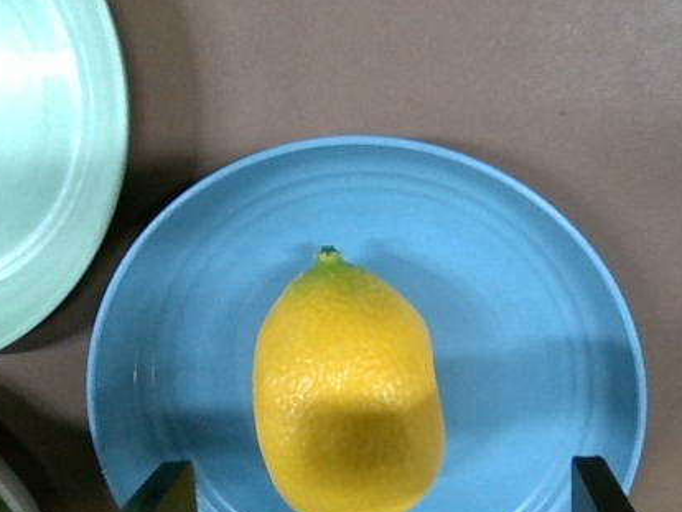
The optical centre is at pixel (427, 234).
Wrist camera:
Question: Measured from the gripper fingertips, where does the lemon sit? Use cm and the camera axes x forward, y right, z up, and give x, y, z.
Answer: 2.0, -1.2, 1.0

